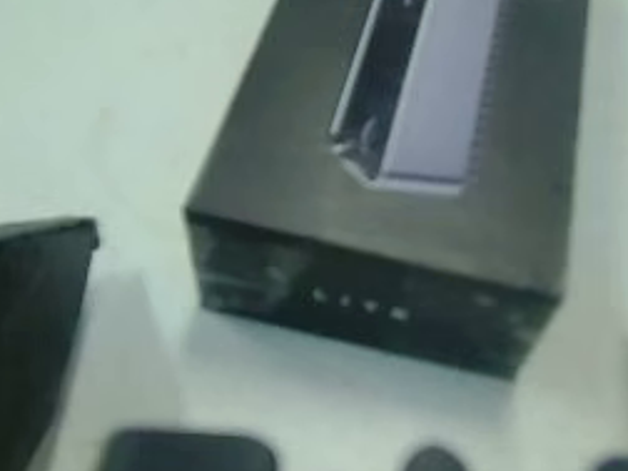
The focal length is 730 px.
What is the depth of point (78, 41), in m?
0.15
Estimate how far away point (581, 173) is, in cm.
14.8
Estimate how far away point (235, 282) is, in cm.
11.3
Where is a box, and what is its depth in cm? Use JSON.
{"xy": [382, 200], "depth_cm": 10.5}
